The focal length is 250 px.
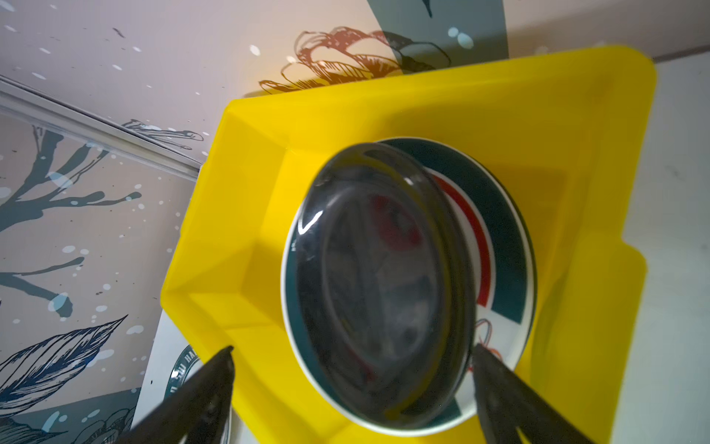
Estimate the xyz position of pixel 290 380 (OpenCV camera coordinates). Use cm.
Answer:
(-5.4, 12.9, 21.1)

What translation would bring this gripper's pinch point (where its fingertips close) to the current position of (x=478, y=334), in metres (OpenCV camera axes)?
(0.070, 0.010, 0.044)

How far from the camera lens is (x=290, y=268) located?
0.682ft

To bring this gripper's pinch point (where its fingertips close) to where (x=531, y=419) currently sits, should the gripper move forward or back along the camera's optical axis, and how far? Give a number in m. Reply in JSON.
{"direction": "back", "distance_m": 0.029}

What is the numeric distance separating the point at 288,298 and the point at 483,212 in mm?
155

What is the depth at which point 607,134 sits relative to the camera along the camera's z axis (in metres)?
0.10

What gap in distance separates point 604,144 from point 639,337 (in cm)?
12.4

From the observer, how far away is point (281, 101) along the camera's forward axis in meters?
0.24

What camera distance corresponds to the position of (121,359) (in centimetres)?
50.7

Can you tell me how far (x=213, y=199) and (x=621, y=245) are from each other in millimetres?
354

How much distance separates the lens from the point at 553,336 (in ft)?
0.32

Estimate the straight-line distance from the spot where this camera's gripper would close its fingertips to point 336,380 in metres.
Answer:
0.08

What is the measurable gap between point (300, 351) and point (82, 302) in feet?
1.79

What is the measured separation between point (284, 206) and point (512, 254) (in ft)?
0.94

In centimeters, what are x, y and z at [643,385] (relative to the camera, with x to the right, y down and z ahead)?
(16.4, 8.9, 14.1)

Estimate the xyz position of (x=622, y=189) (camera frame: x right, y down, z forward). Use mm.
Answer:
(100, -10, 93)

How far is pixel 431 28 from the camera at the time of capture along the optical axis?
0.653 ft

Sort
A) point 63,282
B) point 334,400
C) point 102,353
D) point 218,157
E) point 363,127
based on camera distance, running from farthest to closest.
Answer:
1. point 102,353
2. point 63,282
3. point 218,157
4. point 363,127
5. point 334,400

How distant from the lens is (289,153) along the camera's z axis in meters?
0.37

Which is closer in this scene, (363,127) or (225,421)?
(225,421)

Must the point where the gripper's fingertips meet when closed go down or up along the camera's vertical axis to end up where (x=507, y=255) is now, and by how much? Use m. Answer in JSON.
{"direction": "up", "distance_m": 0.032}

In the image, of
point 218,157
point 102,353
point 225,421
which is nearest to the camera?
point 225,421

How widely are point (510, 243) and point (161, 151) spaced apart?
647 millimetres

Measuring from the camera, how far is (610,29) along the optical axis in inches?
6.81

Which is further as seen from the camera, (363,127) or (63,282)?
(63,282)

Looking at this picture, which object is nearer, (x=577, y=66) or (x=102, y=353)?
(x=577, y=66)

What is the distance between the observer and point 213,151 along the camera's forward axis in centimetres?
30.4
